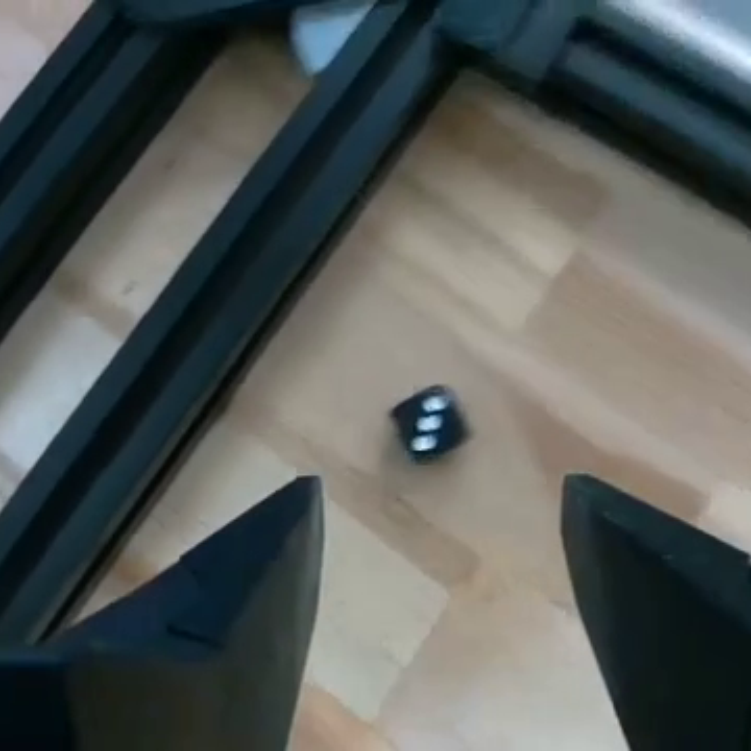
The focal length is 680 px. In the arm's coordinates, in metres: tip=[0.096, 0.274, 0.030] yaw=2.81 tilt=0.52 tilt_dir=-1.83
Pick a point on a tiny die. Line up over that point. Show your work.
Tiny die: at (430, 424)
Spot straight below the gripper: (438, 498)
Gap right in the image ≈ -0.002 m
Gap up in the image ≈ 0.015 m
Image right, in the arm's axes = (cos(yaw), sin(yaw)) = (cos(2.81), sin(2.81)) = (-0.946, 0.326)
Image up, in the arm's axes = (-sin(yaw), cos(yaw)) = (-0.326, -0.946)
Move = gap right × image right + gap up × image up = -0.002 × (-0.946, 0.326) + 0.015 × (-0.326, -0.946) = (-0.003, -0.015) m
New position = tip + move = (0.096, 0.274) + (-0.003, -0.015) = (0.093, 0.259) m
Length of the move = √((-0.003)² + (-0.015)²) = 0.015 m
Already lined up (within 0.02 m)? 0.015 < 0.02, so yes
